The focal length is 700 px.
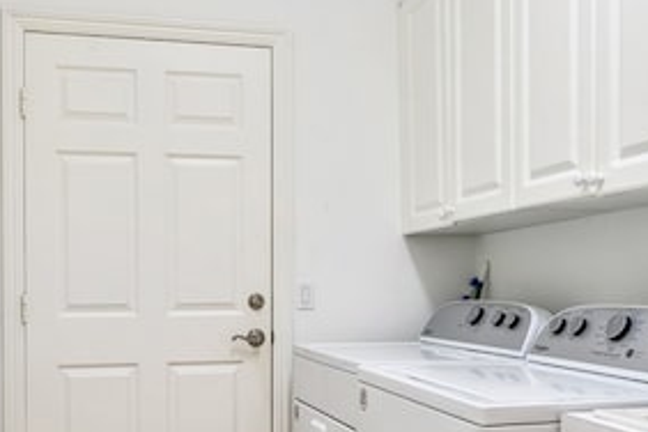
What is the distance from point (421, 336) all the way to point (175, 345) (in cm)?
94

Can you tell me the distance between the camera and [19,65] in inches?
96.8

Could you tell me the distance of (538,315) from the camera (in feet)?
7.06

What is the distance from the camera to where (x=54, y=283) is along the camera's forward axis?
2.44 m

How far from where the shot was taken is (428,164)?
254cm

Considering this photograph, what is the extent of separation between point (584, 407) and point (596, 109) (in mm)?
740

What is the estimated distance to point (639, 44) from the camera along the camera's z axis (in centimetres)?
158

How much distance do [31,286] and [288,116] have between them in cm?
115

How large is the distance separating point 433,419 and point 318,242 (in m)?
1.36

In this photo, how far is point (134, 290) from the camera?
8.23ft

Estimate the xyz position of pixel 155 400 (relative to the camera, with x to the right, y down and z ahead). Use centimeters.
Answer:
(-63, 69, 249)

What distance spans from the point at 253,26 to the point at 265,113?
33 centimetres

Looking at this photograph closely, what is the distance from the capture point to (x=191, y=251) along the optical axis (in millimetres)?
2576

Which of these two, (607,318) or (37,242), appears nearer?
(607,318)

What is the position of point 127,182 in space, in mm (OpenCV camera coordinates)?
(-727, -118, 2536)

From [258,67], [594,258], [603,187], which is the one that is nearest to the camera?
[603,187]

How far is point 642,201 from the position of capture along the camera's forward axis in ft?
6.07

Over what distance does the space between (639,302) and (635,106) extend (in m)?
0.65

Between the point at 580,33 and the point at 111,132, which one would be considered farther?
the point at 111,132

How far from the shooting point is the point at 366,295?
2.75 m

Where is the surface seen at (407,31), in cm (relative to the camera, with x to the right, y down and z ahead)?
(31, -69, 276)

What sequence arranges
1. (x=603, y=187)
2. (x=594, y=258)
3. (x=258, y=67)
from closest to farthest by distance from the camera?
(x=603, y=187), (x=594, y=258), (x=258, y=67)

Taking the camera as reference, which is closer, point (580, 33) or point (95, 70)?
point (580, 33)
